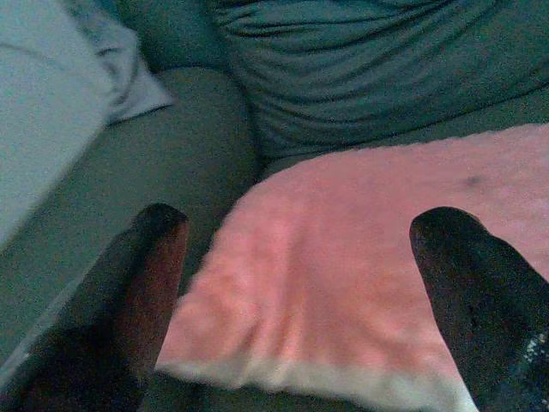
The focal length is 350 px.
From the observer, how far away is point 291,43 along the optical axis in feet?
1.48

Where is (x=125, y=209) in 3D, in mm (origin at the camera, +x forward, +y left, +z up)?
(306, 136, -3)

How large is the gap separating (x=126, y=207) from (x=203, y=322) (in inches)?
6.02

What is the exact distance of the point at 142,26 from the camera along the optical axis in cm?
54.3

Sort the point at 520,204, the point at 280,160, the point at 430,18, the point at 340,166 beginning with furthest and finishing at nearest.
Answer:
the point at 280,160, the point at 430,18, the point at 340,166, the point at 520,204

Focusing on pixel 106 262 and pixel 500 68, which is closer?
pixel 106 262

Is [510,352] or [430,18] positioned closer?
[510,352]

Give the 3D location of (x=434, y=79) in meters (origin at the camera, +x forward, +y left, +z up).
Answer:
(0.436, -0.196, 0.161)

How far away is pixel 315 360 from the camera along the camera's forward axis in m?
0.18

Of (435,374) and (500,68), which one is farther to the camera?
(500,68)

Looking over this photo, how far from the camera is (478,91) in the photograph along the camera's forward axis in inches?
17.27

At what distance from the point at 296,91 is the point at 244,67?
0.312ft

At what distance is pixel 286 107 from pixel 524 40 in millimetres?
305

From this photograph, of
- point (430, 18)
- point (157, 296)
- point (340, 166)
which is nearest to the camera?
point (157, 296)

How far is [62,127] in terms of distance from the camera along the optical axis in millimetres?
352

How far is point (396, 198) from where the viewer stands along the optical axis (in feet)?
0.76

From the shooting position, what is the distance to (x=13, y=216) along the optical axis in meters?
0.29

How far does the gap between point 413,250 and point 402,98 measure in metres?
0.40

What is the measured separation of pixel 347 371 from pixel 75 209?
26.2 cm

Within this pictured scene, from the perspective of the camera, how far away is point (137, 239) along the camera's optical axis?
3.02 inches

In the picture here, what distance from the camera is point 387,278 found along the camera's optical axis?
0.19 metres

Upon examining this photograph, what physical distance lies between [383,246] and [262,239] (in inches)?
3.06

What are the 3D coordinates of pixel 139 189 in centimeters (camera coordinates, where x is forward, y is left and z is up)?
(32.8, 13.3, 1.6)
